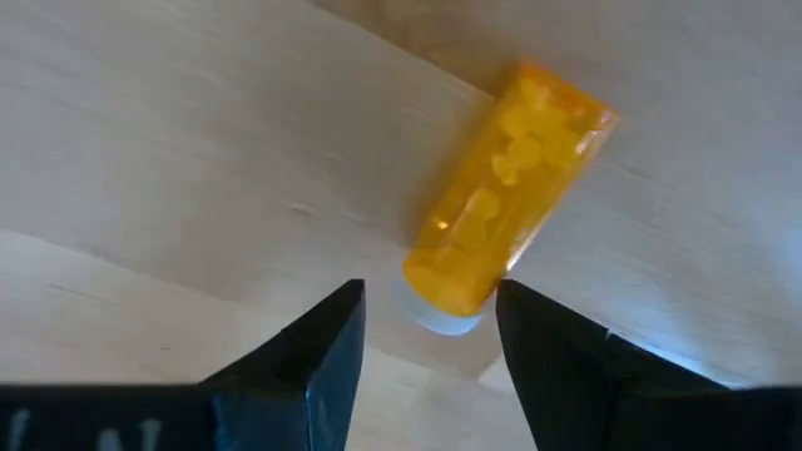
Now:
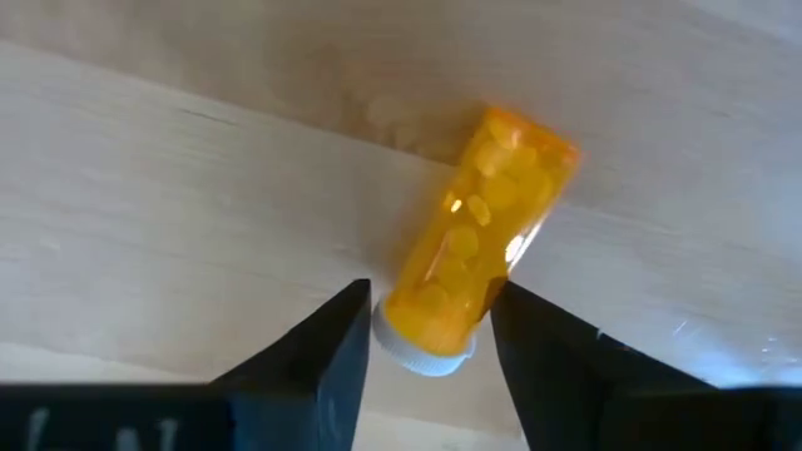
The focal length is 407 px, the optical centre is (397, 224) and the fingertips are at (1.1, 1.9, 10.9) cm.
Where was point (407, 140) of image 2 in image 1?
[423, 42]
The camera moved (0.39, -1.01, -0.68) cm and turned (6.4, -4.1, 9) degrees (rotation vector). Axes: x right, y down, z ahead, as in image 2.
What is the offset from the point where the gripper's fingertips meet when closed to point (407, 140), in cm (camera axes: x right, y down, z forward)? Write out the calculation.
In image 1: (423, 42)
Lens distortion: small
With the camera's turn undone = (423, 42) rotated by (-6.4, 4.1, -9) degrees = (426, 89)
Shift in y = 89 − 140 = -51 px
Pixels from centre = 89 − 224 = -135 px
Depth = (focal length × move down − pixels from centre × move ahead) / shift = (407 × (-1.01) − (-135) × (-0.68)) / (-51) = (-411.07 − 91.8) / (-51) = -502.87 / (-51) = 9.9 cm
Right of the camera = (x − centre x) × depth / focal length = (407 − 397) × 9.9 / 407 = 0.2 cm
Down from the camera = (y − centre y) × depth / focal length = (140 − 224) × 9.9 / 407 = -2.0 cm
Offset = (right, down, depth) − fingertips = (0.2, -2.0, 9.9) − (1.1, 1.9, 10.9) = (-0.9, -3.9, -1.0) cm
Between the fingers? no
